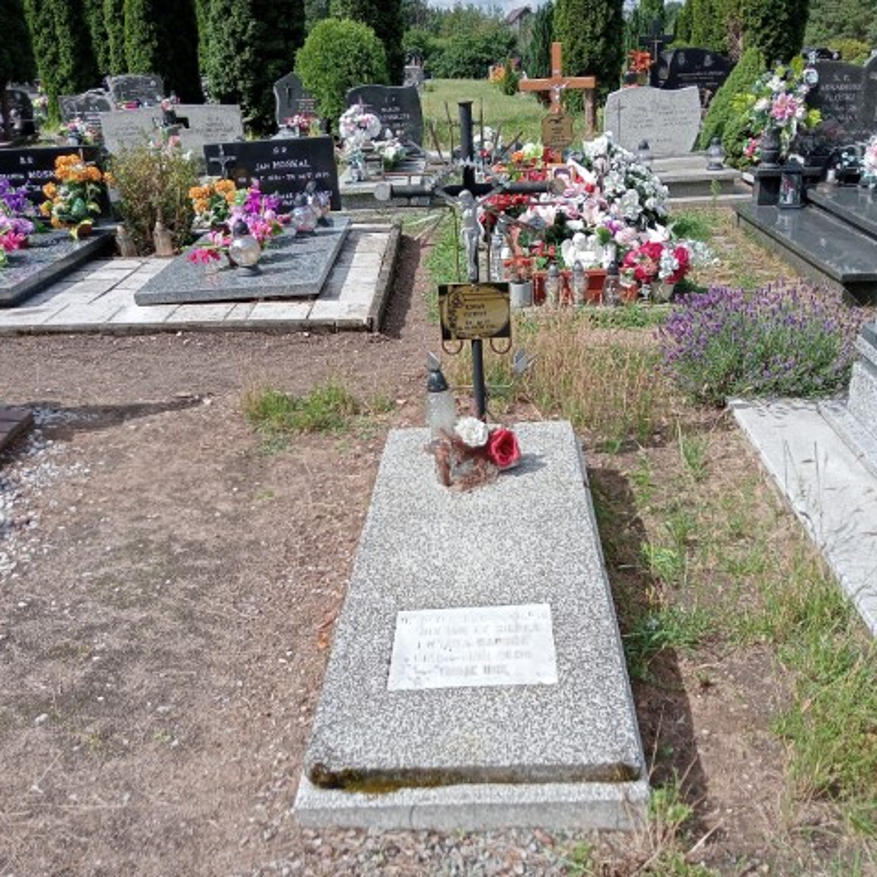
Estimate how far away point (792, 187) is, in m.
6.309
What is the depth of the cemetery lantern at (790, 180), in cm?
637.7
